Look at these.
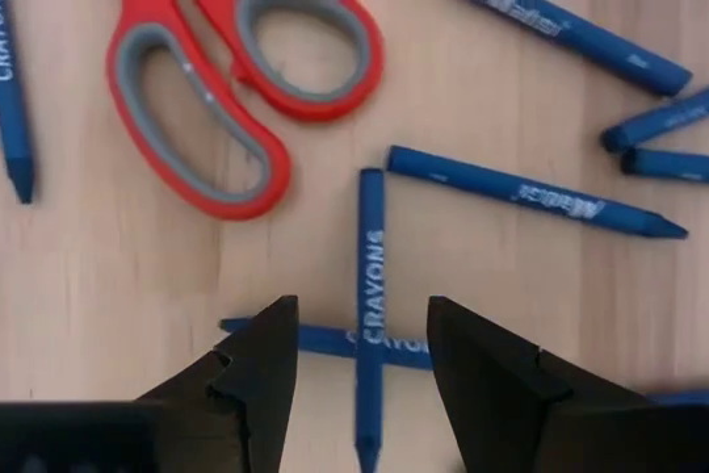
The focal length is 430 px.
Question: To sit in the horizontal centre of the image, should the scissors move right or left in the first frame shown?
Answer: right

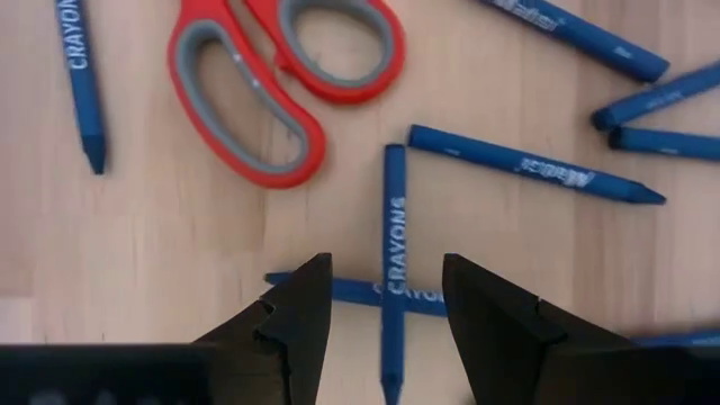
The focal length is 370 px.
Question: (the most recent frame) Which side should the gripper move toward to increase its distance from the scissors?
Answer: right

